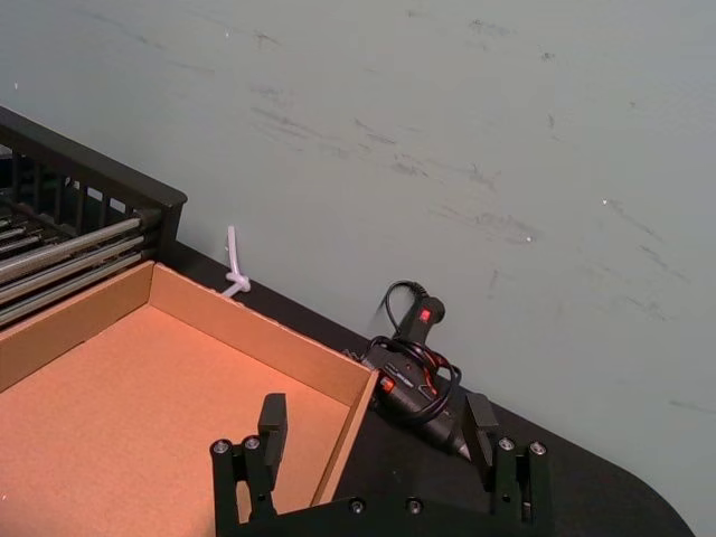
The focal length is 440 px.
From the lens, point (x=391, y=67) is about 14 inches away.
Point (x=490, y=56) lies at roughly 13 inches from the camera.
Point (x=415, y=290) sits 16 inches from the camera.
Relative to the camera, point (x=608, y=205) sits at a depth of 13 inches.
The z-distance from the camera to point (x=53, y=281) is 11 inches.
